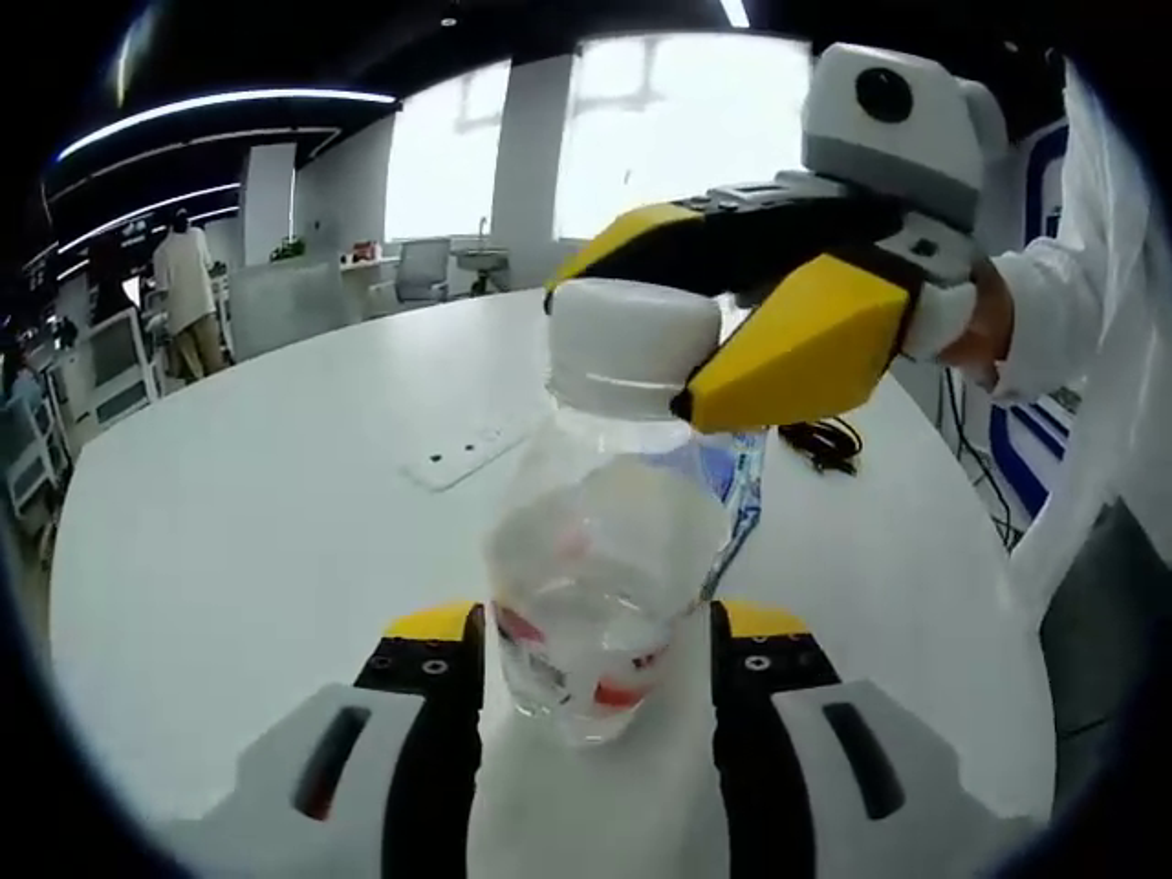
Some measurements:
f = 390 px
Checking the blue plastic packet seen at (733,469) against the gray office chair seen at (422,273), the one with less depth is the blue plastic packet.
